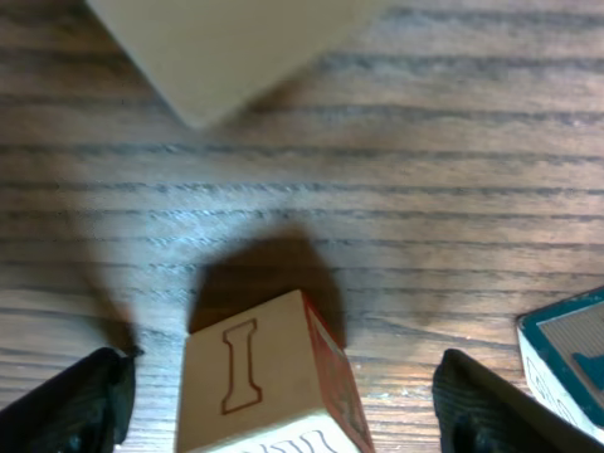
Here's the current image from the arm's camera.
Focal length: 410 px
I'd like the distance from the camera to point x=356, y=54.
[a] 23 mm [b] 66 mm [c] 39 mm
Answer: b
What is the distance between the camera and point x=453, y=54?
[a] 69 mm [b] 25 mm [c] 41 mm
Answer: a
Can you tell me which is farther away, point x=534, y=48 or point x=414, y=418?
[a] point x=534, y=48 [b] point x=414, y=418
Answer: b
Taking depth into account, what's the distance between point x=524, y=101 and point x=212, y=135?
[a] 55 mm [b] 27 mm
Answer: a
